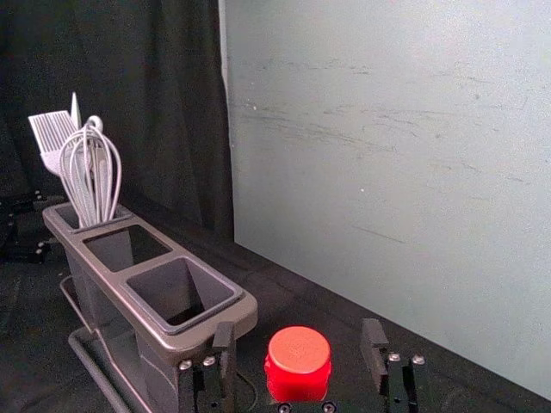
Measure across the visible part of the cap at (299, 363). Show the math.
True span ≈ 3.2 cm
Opposite edges: (263, 364), (331, 363)
Span in pixels = √((331 - 263)² + (364 - 363)²) = 68 px
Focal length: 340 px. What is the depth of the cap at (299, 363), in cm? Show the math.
Depth = focal length × true span / span in pixels = 340 × 3.2 / 68 = 16.0 cm
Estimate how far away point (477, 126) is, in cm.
55.3
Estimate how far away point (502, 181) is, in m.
0.55
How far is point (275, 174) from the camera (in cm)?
88.6
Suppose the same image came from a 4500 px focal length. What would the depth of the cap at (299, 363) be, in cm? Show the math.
Depth = focal length × true span / span in pixels = 4500 × 3.2 / 68 = 211.8 cm
